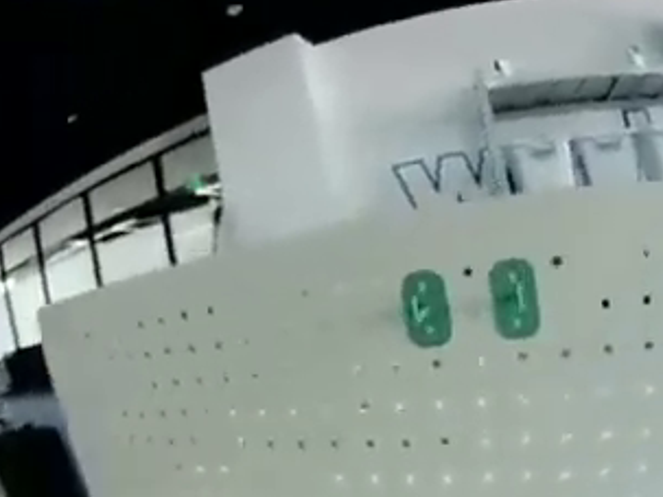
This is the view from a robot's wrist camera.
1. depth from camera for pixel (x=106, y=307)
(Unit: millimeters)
370 mm from the camera.
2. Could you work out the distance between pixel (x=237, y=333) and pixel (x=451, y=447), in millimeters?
The distance is about 164 mm.
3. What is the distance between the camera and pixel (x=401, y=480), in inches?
Maybe 10.8 in.
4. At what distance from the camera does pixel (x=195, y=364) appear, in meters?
I'd say 0.334 m.
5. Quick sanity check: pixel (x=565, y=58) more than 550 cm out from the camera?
No
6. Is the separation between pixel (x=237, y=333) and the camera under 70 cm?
Yes
